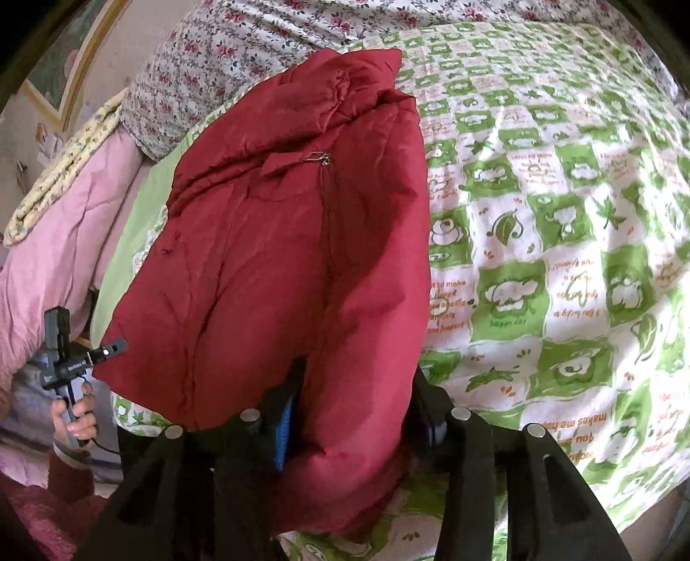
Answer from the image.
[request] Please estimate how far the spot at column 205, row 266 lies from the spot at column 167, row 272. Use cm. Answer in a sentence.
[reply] As the crow flies, the spot at column 205, row 266 to the spot at column 167, row 272 is 10 centimeters.
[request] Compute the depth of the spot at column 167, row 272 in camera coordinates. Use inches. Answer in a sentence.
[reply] From the lens, the spot at column 167, row 272 is about 12 inches away.
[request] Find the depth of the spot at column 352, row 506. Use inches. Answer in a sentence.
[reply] The spot at column 352, row 506 appears at a camera distance of 3 inches.
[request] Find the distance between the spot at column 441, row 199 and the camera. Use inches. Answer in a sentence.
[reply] The estimated depth of the spot at column 441, row 199 from the camera is 7 inches.
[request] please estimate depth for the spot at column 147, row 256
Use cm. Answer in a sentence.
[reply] From the viewpoint of this photo, the spot at column 147, row 256 is 37 centimeters away.
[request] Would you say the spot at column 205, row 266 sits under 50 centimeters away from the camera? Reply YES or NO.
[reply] YES
